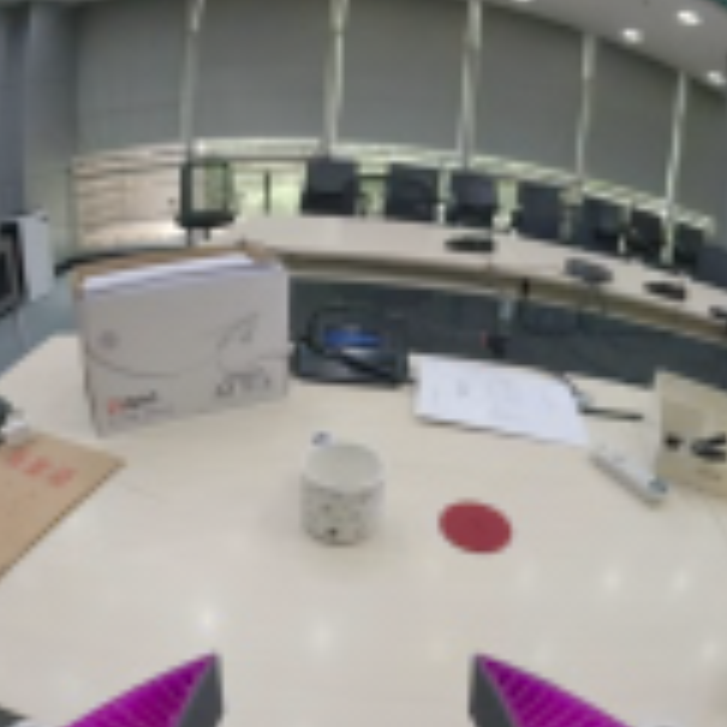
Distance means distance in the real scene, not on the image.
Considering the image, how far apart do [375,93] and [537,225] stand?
2142 mm

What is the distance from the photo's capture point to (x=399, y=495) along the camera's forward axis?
25.56 inches

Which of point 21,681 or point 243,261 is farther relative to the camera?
point 243,261

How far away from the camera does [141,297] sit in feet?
2.190

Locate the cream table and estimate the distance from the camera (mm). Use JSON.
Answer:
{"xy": [309, 639], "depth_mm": 435}

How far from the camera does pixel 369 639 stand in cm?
44.0

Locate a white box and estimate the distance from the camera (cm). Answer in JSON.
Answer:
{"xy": [183, 339], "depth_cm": 72.5}

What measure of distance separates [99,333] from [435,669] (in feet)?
1.931

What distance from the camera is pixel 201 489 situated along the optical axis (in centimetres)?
62.8

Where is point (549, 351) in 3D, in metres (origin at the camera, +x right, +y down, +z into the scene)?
(1.065, -0.101, 2.899)

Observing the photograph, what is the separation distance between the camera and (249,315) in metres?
0.765

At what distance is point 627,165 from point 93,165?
5.896 m

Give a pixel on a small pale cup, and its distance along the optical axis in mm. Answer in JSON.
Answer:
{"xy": [339, 495], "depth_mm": 525}

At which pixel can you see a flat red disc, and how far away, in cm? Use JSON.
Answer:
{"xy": [477, 531], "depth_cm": 59.2}

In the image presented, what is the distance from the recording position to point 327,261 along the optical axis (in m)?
2.008

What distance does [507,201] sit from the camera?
5.498m

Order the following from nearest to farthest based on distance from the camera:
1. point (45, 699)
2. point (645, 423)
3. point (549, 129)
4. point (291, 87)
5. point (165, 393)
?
point (45, 699)
point (165, 393)
point (645, 423)
point (291, 87)
point (549, 129)

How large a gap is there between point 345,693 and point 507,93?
19.196 ft

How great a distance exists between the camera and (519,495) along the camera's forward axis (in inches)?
26.16

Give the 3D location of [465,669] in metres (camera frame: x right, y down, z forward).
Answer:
(0.096, 0.273, 0.412)

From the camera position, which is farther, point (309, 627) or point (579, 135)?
point (579, 135)
